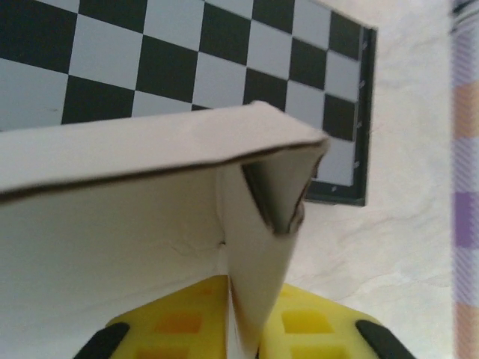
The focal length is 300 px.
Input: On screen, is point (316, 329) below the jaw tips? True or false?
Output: True.
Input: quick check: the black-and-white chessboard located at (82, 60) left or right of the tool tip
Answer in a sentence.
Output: Aligning the TCP with the black-and-white chessboard located at (82, 60) requires a shift to the left.
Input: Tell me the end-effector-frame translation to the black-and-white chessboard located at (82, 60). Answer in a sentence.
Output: The TCP reaches the black-and-white chessboard located at (82, 60) after a tool-frame translation of 9.8 centimeters to the left, 5.9 centimeters up and 12.9 centimeters forward.
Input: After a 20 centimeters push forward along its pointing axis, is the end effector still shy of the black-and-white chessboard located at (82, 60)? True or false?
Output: False.
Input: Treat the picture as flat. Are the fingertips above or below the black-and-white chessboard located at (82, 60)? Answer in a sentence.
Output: In the picture, the fingertips are below the black-and-white chessboard located at (82, 60).
